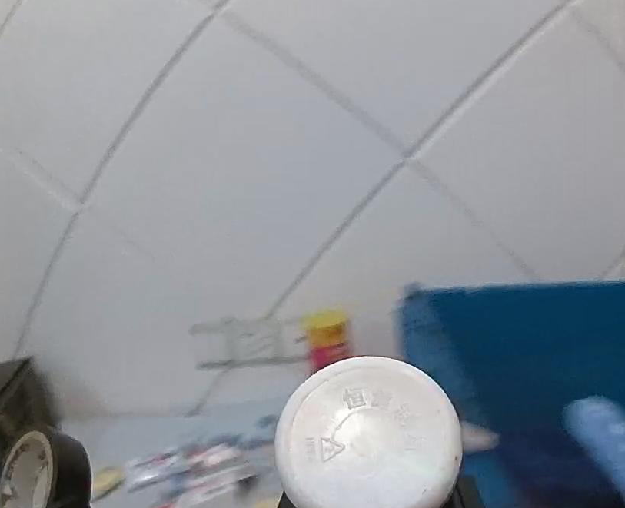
Weighing the spot at x=383, y=187 against the spot at x=517, y=403 for camera distance, the nearer is the spot at x=517, y=403.
In this image, the depth of the spot at x=543, y=225 is roughly seventy-eight centimetres.
The spot at x=325, y=135 sits seventy-eight centimetres from the camera.
The spot at x=532, y=207 is at a depth of seventy-seven centimetres.
